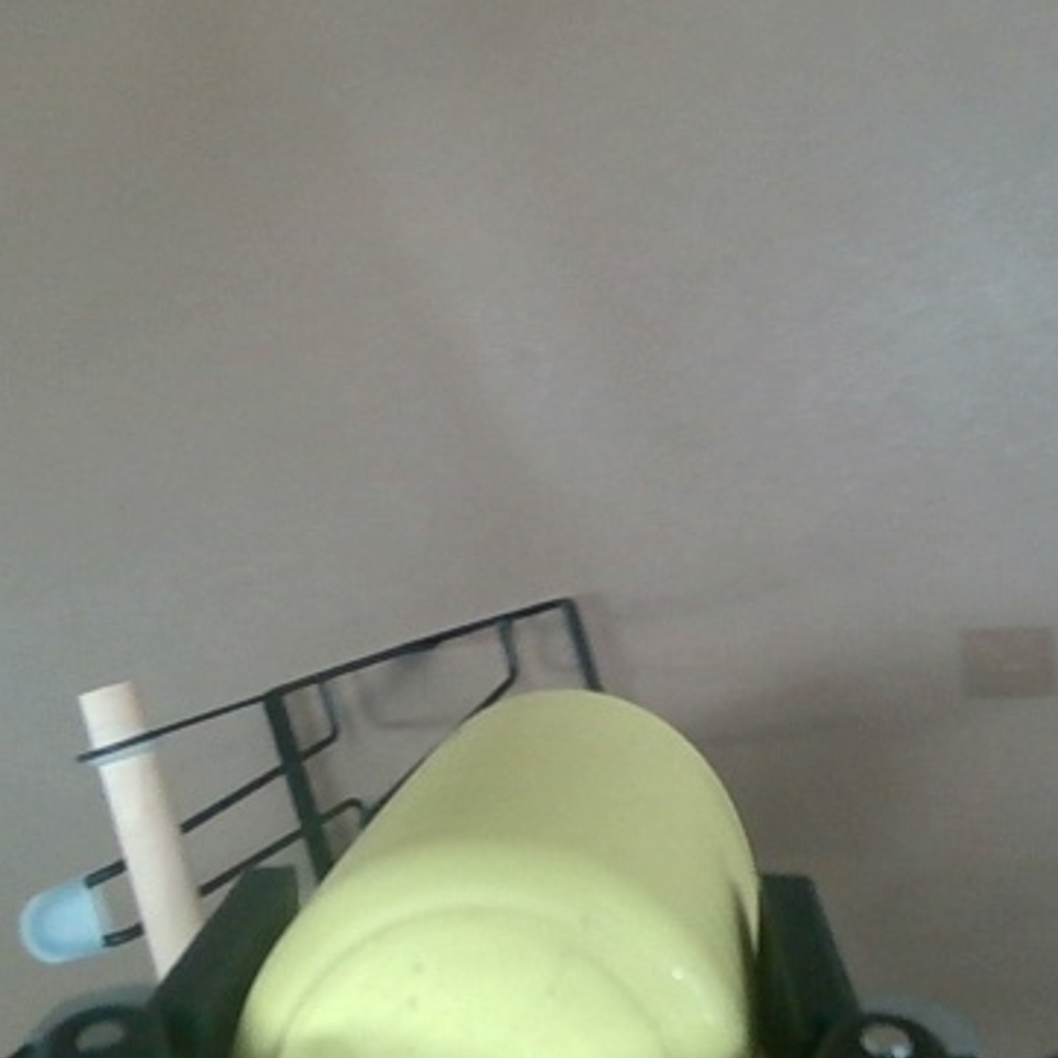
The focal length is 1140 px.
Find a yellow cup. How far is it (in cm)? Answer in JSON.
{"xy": [501, 1012], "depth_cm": 11.9}
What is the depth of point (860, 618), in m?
0.39
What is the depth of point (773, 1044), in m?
0.13
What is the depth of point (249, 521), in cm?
45.2
